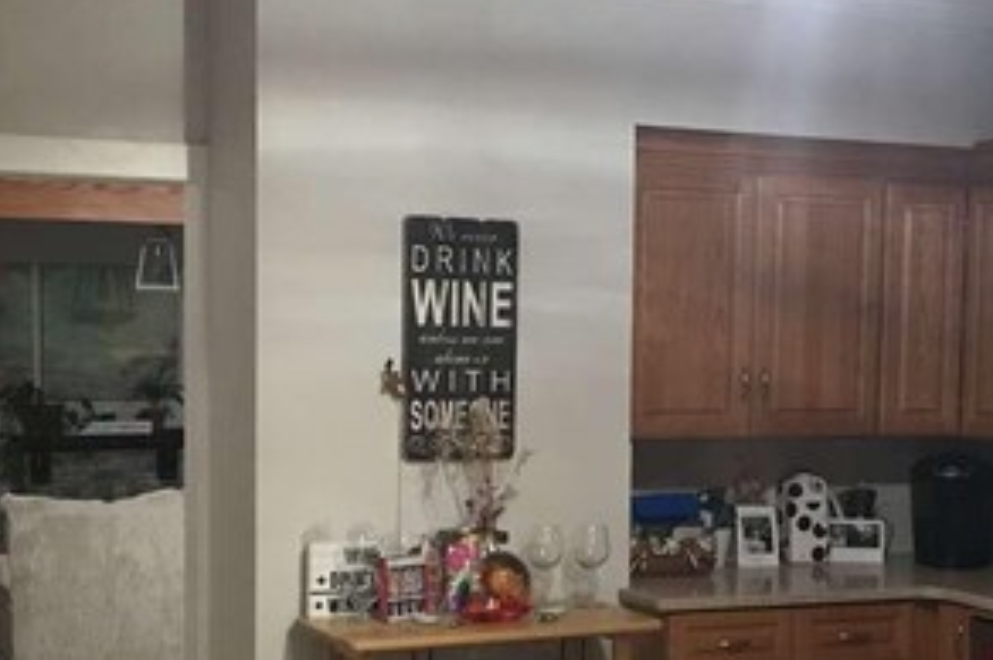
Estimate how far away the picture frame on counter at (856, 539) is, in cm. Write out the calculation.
Opposite edges: (826, 542), (887, 542)
Actual size ≈ 17.6 cm
Apparent size = 887 − 826 = 61 px
Focal length ≈ 1790 px
Depth = focal length × actual size / apparent size = 1790 × 17.6 / 61 = 516.5 cm
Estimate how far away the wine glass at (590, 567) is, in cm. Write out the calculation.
Opposite edges: (597, 521), (585, 602)
Actual size ≈ 20.1 cm
Apparent size = √((597 − 585)² + (602 − 521)²) = 82 px
Depth = focal length × actual size / apparent size = 1790 × 20.1 / 82 = 438.8 cm
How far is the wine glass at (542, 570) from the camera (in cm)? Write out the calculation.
Opposite edges: (543, 524), (546, 615)
Actual size ≈ 22.2 cm
Apparent size = √((546 − 543)² + (615 − 524)²) = 91 px
Depth = focal length × actual size / apparent size = 1790 × 22.2 / 91 = 436.7 cm
